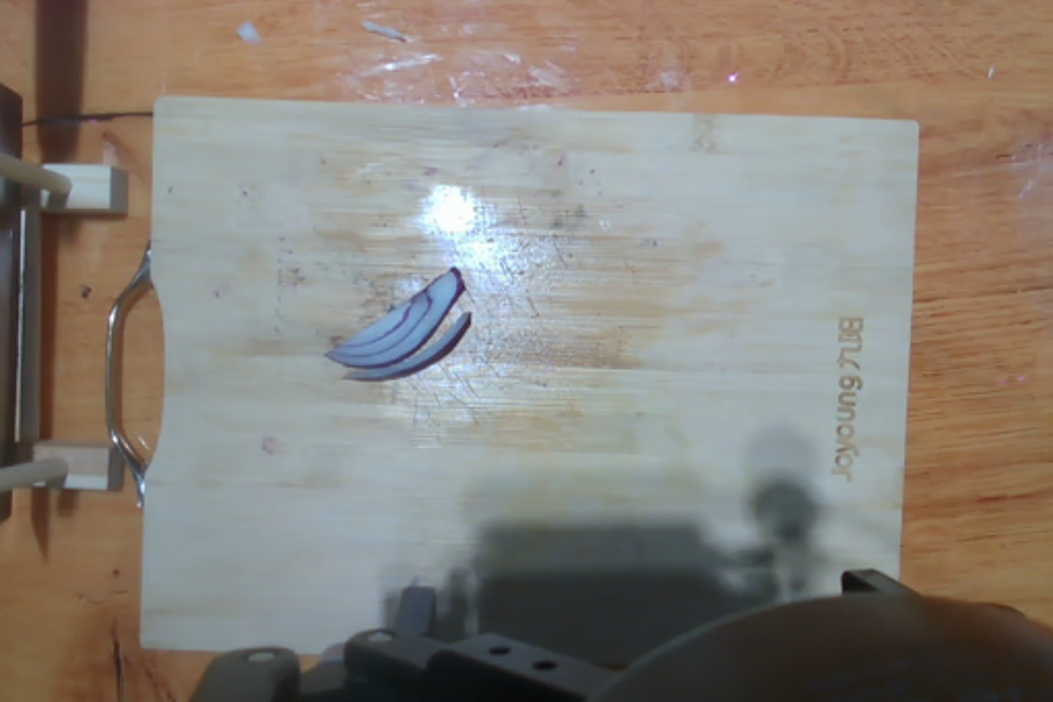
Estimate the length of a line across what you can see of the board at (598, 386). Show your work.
Actual size ≈ 32.6 cm
Opposite edges: (165, 372), (906, 396)
Size in pixels = √((906 − 165)² + (396 − 372)²) = 741 px
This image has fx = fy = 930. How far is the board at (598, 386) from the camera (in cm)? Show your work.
Depth = focal length × actual size ÷ size in pixels = 930 × 32.6 ÷ 741 = 40.9 cm
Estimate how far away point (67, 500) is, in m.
0.426
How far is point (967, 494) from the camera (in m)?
0.420
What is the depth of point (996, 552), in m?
0.421
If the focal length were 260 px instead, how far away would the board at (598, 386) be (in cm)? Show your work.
Depth = focal length × actual size ÷ size in pixels = 260 × 32.6 ÷ 741 = 11.4 cm
